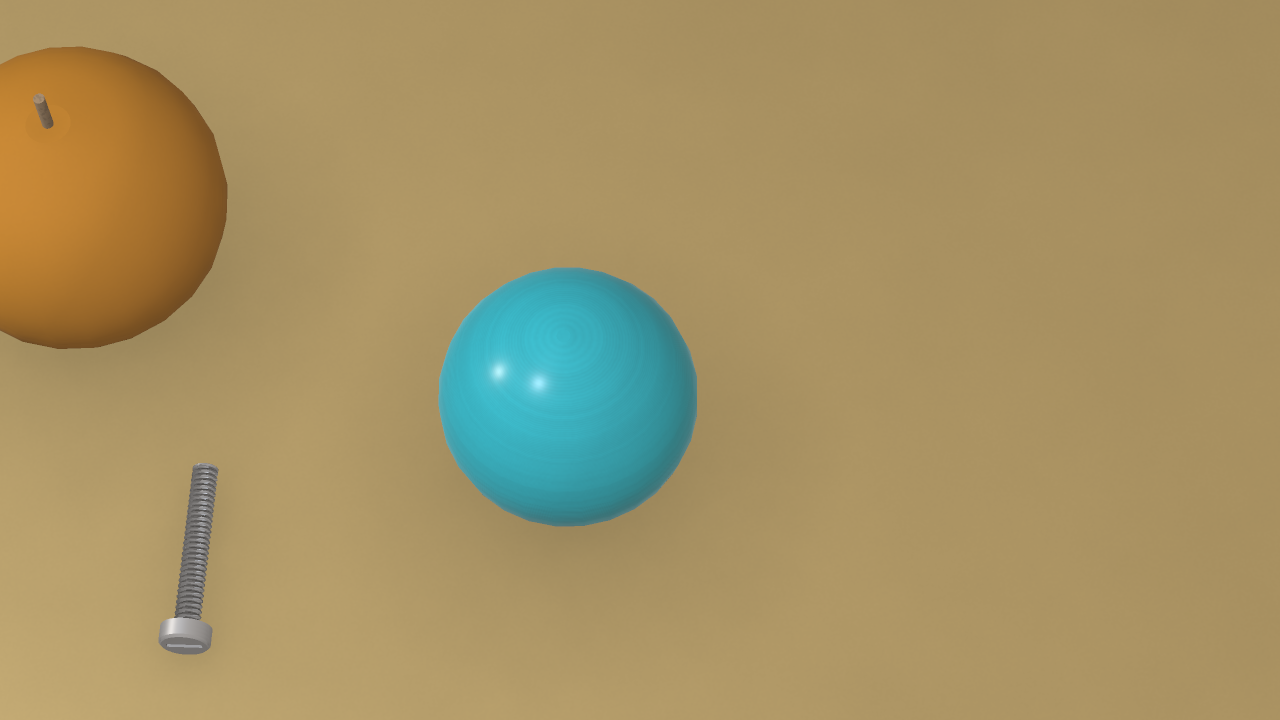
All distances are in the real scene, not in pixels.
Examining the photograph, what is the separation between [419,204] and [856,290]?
0.106 meters

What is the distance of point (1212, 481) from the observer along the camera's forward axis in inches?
26.28

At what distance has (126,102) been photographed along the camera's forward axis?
0.648 metres

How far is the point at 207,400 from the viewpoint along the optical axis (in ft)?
2.233

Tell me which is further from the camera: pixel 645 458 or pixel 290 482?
pixel 290 482

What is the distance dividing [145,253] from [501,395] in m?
0.087

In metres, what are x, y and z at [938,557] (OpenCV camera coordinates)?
(0.067, 0.044, 0.660)

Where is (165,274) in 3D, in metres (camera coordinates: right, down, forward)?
(-0.105, -0.019, 0.652)

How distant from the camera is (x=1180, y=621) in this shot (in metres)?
0.652

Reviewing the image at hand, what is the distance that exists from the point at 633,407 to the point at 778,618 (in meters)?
0.064

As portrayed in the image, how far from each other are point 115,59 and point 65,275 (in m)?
0.053

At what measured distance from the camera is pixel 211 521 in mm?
661

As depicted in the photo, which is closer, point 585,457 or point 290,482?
point 585,457

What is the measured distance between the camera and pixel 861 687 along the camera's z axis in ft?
2.119

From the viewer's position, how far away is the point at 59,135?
25.20 inches

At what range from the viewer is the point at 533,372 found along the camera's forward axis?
62.1 centimetres
